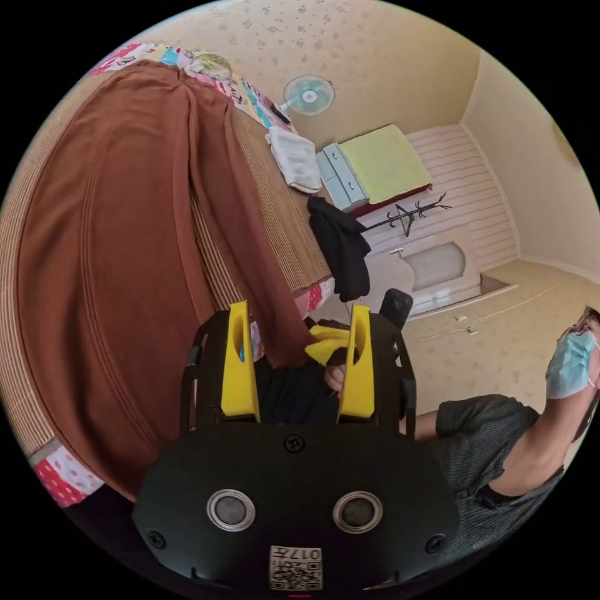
- Let me know the depth of the spot at pixel (x=412, y=284).
- 244.3 centimetres
- What is the depth value of the spot at pixel (x=446, y=388)?
- 73.6 centimetres
- Which is the far one, the spot at pixel (x=210, y=388) or the spot at pixel (x=383, y=251)?
- the spot at pixel (x=383, y=251)
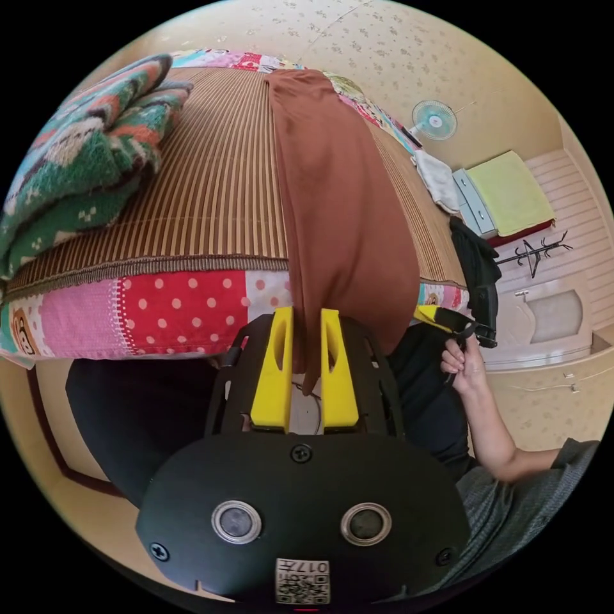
- Let me know the depth of the spot at pixel (x=437, y=230).
- 53.4 centimetres
- What is the depth value of the spot at pixel (x=171, y=376)?
- 18.3 centimetres
- Which is the far one, the spot at pixel (x=233, y=201) or the spot at pixel (x=329, y=450)?
- the spot at pixel (x=233, y=201)
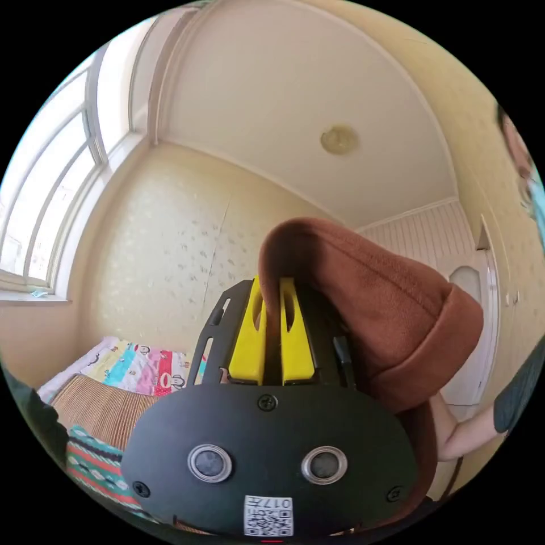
- Let me know the depth of the spot at pixel (x=220, y=203).
- 178.6 centimetres
- What is the depth value of the spot at pixel (x=162, y=294)?
- 133.7 centimetres
- Which is the far one, the spot at pixel (x=159, y=292) or the spot at pixel (x=222, y=180)?
- the spot at pixel (x=222, y=180)
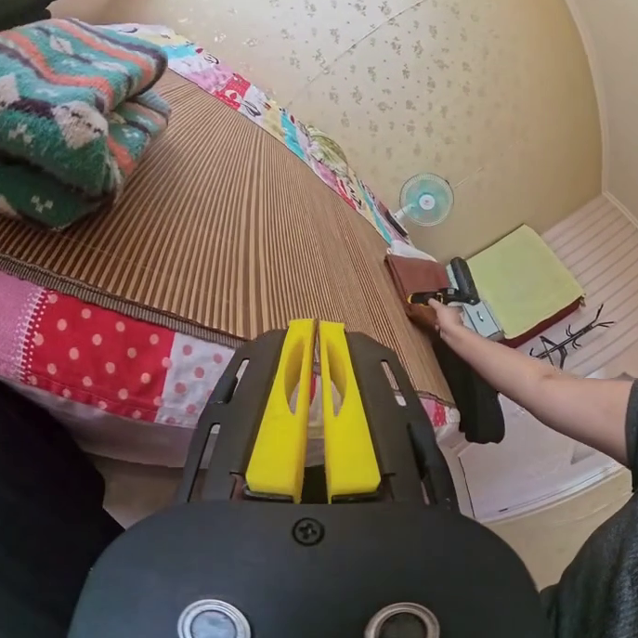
- Let me know the depth of the spot at pixel (x=486, y=431).
- 77.2 centimetres
- What is the depth value of the spot at pixel (x=514, y=423)?
- 216.7 centimetres
- Which is the far one, the spot at pixel (x=151, y=211) or the spot at pixel (x=149, y=418)?
- the spot at pixel (x=151, y=211)
